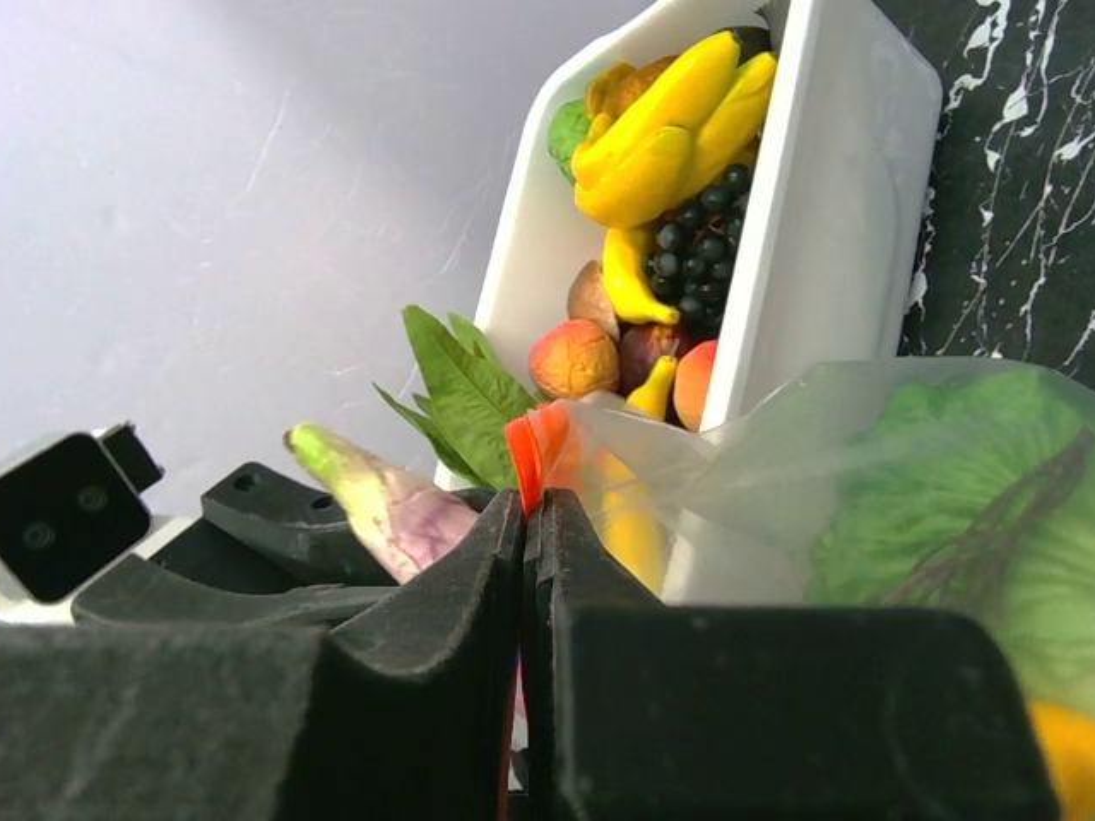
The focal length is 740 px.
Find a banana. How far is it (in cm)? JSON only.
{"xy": [688, 89], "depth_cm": 40.5}
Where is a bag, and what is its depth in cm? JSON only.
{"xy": [924, 483], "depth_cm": 33.1}
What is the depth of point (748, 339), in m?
0.319
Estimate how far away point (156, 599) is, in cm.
19.6
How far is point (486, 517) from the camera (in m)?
0.131
